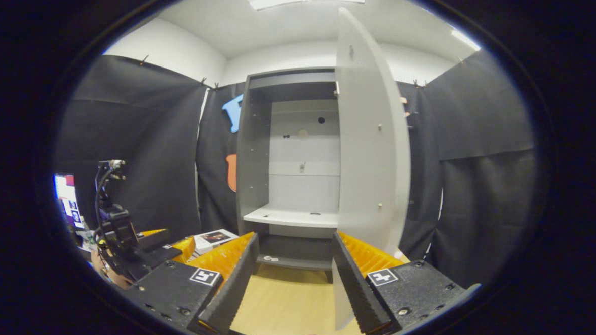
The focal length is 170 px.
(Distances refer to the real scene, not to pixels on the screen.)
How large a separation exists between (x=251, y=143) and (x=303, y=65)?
1.419 metres

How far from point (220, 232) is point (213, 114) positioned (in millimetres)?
1016

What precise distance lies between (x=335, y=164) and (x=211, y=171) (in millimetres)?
879

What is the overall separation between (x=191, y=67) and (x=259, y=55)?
2.903 ft

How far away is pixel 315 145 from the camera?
79.0 centimetres

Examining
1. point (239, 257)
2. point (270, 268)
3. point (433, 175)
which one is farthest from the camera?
point (433, 175)

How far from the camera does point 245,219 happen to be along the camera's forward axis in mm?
559

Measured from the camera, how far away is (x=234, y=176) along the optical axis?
1054 mm

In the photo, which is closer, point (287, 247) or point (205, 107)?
point (287, 247)

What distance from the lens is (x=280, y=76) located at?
1.899 feet

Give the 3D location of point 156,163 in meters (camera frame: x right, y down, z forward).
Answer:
(-0.988, -0.043, 0.814)

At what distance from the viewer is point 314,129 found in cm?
79.5

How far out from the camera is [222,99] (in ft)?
3.814

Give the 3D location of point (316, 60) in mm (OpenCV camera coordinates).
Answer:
(210, -1336, 1412)

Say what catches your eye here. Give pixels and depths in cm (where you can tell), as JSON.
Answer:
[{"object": "cabinet shelves", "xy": [293, 217], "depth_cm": 56.4}, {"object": "door", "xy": [368, 148]}, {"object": "screen", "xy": [66, 198]}]

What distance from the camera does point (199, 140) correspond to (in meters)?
1.102

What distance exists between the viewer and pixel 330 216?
582mm

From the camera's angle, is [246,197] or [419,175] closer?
[246,197]
